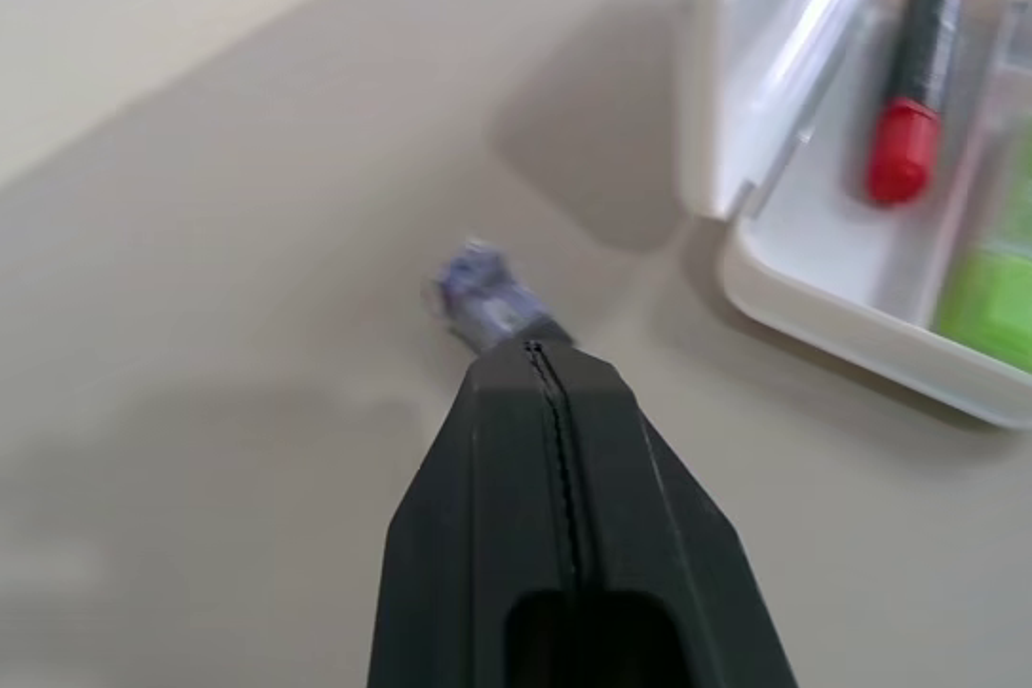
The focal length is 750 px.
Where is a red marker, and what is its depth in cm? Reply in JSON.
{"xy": [905, 154], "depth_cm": 20.5}
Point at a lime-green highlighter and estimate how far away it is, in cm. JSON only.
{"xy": [1010, 293], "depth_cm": 17.9}
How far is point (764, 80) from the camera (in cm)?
19.6
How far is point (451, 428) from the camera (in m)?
0.07
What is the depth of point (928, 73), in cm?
22.6
